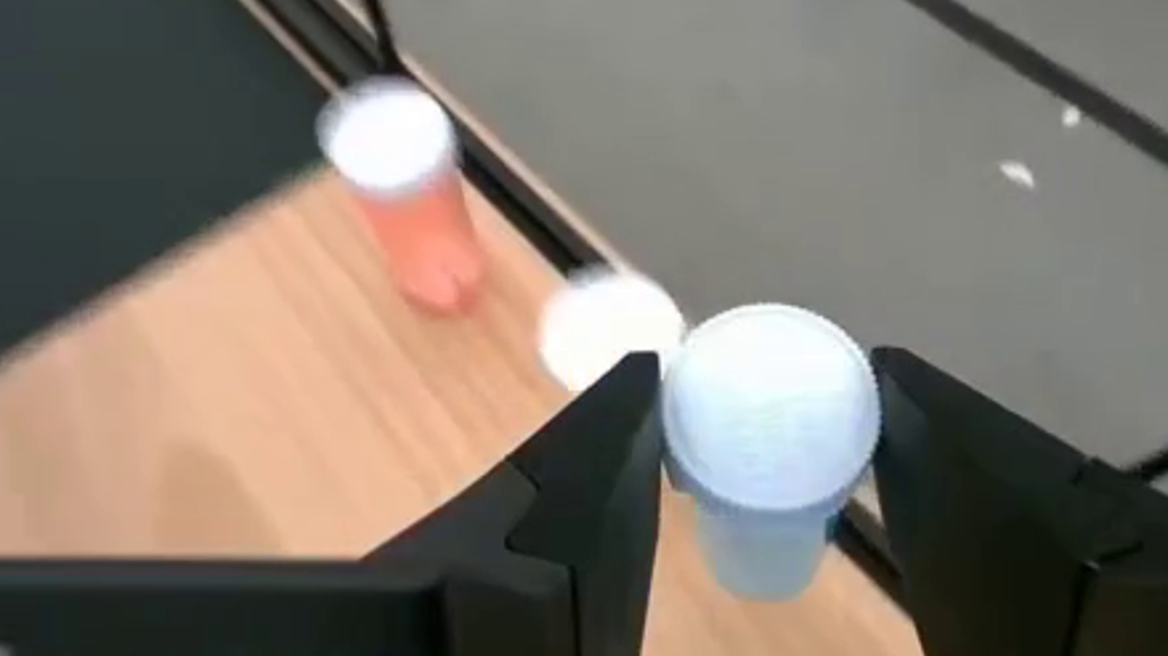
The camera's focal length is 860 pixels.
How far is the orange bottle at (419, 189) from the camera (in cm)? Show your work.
True size ~ 2.6 cm
Opposite edges: (365, 220), (461, 167)
Apparent size = sqrt((461 - 365)**2 + (220 - 167)**2) = 110 px
Depth = focal length * true size / apparent size = 860 * 2.6 / 110 = 20.3 cm
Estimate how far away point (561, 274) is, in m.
0.24
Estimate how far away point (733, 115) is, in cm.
146.5
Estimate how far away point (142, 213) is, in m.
0.30
